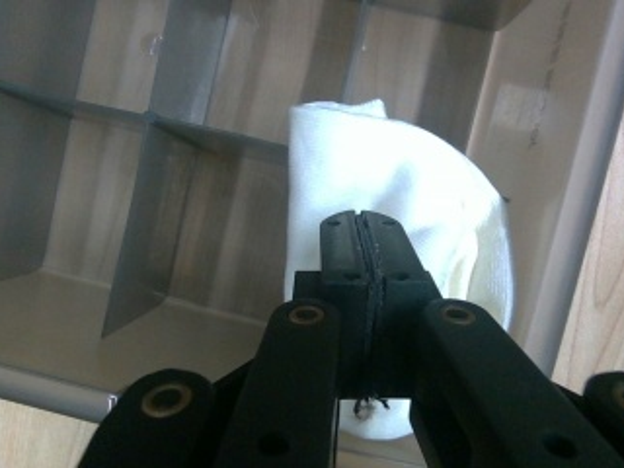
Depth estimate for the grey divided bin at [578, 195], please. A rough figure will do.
10 centimeters
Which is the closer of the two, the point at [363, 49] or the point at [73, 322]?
The point at [73, 322]
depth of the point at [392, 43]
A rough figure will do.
18 centimeters
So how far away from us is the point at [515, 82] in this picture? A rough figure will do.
15 centimeters
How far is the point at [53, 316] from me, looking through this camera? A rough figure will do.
15 centimeters
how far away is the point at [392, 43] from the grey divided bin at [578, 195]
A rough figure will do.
11 centimeters
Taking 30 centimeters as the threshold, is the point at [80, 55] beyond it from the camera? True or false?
False
